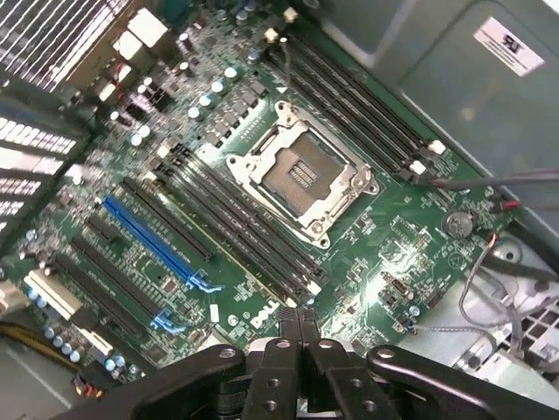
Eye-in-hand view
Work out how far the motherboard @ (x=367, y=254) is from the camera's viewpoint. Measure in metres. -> 0.267 m.
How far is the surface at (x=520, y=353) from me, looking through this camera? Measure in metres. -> Around 0.235 m.
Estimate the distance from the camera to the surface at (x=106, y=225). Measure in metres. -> 0.271 m.
